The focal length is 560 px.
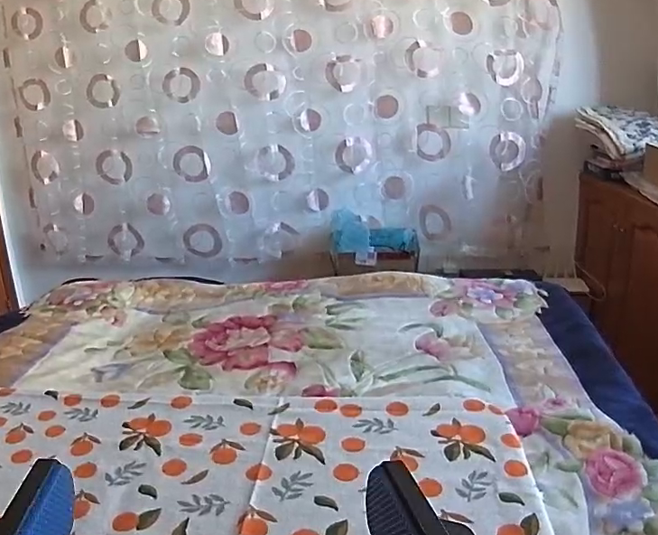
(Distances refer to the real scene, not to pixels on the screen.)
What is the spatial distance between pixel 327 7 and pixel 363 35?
0.16 meters

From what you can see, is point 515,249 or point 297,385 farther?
point 515,249

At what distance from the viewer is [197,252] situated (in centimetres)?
213.6

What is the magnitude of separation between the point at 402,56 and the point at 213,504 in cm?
184.2

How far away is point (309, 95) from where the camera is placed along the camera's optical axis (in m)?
1.97

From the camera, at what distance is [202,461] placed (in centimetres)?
43.1

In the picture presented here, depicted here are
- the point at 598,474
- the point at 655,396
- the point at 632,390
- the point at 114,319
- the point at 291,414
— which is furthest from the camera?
the point at 655,396

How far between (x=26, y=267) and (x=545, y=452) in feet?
6.97

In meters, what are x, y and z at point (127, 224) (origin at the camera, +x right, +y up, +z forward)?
(-0.784, 0.179, 2.097)

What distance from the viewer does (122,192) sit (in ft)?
6.74

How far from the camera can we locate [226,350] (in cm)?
116.6

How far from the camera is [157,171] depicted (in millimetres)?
2035

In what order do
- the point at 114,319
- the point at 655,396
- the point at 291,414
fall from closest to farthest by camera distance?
1. the point at 291,414
2. the point at 114,319
3. the point at 655,396

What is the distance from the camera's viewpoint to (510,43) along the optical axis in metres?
1.89

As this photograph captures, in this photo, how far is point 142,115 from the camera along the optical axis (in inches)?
77.36

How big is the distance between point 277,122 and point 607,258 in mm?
1290

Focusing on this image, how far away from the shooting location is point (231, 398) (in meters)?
0.52

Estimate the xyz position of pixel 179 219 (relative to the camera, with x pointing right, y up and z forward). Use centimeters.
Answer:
(-57.1, 19.1, 209.7)

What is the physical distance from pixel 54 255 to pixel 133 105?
2.350ft

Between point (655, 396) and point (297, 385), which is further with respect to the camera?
point (655, 396)

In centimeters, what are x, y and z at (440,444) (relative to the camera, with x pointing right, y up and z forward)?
(9.9, -14.7, 45.7)

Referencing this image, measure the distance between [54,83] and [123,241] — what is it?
2.302 feet

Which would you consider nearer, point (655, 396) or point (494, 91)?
point (655, 396)
